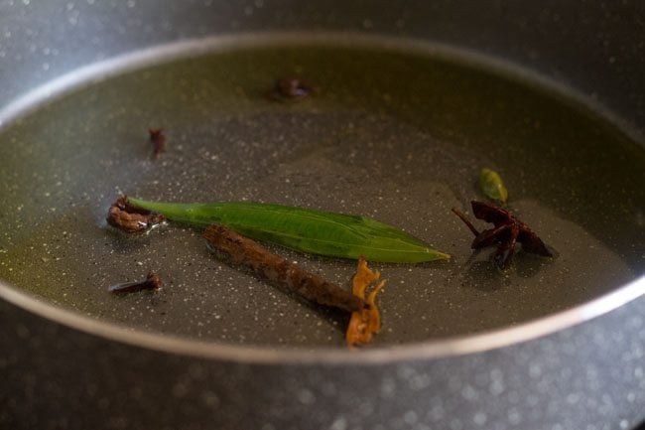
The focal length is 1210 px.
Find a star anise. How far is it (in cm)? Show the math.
Pixel: (502, 232)
Opposite edges: (452, 209), (550, 256)
Apparent size = sqrt((550 - 452)**2 + (256 - 209)**2) = 109 px
True size ~ 3.3 cm
Distance = focal length * true size / apparent size = 1210 * 3.3 / 109 = 36.6 cm
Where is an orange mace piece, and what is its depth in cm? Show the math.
Pixel: (367, 314)
Opposite edges: (360, 345), (364, 258)
Apparent size = sqrt((364 - 360)**2 + (345 - 258)**2) = 87 px
True size ~ 2.4 cm
Distance = focal length * true size / apparent size = 1210 * 2.4 / 87 = 33.4 cm
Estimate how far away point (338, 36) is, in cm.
48.5
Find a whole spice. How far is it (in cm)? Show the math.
Pixel: (303, 230)
Opposite edges: (127, 201), (449, 257)
Apparent size = sqrt((449 - 127)**2 + (257 - 201)**2) = 327 px
True size ~ 10.0 cm
Distance = focal length * true size / apparent size = 1210 * 10.0 / 327 = 37.0 cm
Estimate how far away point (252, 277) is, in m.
0.361
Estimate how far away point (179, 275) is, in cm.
36.3
